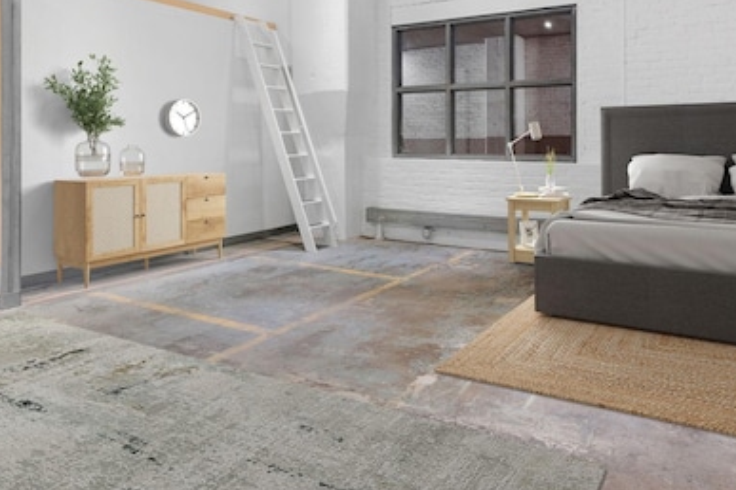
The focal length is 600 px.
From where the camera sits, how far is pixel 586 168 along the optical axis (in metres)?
5.34

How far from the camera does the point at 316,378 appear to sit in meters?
2.83

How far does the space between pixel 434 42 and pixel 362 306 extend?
3.54 m

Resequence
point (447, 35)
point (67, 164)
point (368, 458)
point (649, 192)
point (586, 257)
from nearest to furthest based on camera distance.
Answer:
point (368, 458) < point (586, 257) < point (649, 192) < point (67, 164) < point (447, 35)

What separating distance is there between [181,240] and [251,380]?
2.91 m

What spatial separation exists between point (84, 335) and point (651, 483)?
2.99m

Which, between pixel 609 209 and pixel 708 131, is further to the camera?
pixel 708 131

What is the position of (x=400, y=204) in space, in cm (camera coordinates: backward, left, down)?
(-653, -37, -46)

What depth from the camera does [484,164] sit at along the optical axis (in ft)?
19.4

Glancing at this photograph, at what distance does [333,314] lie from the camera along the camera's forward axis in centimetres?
386

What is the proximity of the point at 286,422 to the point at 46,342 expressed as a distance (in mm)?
1769

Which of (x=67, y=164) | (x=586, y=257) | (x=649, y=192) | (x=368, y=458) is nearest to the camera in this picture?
(x=368, y=458)

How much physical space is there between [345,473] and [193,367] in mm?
1257

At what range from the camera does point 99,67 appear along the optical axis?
501cm

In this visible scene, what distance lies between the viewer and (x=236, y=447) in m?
2.23

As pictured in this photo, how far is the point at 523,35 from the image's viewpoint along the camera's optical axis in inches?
225

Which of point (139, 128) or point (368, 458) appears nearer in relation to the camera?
point (368, 458)

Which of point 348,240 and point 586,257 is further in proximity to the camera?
point 348,240

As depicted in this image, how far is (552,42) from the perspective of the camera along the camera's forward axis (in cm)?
554

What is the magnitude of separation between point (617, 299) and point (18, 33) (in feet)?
13.2

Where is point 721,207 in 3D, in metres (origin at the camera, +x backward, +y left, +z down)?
(-3.46, -2.17, -0.22)

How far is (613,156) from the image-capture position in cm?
507

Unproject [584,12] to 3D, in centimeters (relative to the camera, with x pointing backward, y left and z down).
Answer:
(-514, -199, -214)
